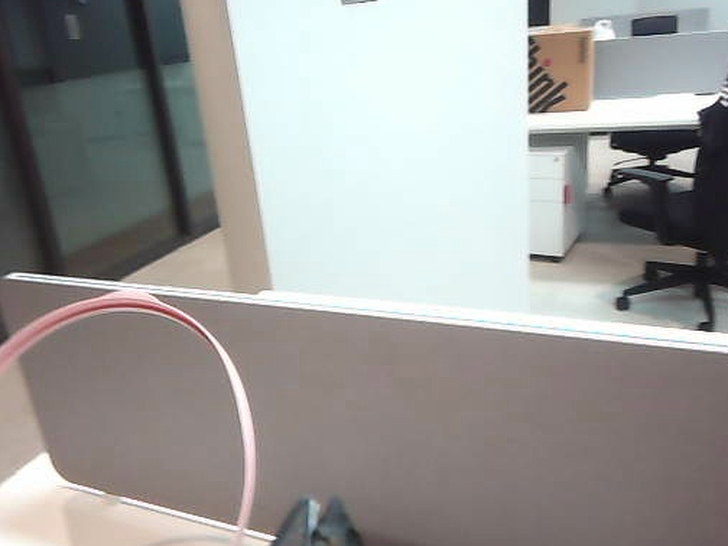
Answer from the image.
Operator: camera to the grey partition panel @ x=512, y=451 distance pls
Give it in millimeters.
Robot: around 632mm
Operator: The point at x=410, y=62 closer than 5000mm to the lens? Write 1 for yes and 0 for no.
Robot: 1
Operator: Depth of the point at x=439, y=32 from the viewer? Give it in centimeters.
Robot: around 211.1cm
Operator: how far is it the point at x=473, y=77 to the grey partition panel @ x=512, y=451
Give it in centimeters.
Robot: around 178.7cm
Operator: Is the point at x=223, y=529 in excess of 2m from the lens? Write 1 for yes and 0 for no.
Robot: 0
